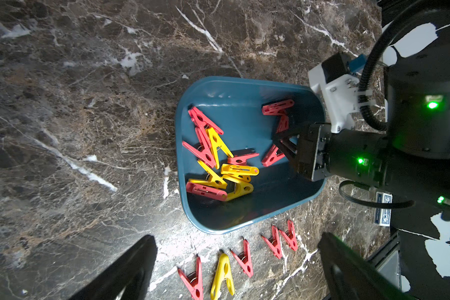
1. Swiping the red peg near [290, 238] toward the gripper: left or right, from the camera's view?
left
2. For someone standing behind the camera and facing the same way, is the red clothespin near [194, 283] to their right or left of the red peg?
left
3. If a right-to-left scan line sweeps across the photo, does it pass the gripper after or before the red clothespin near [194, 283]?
before
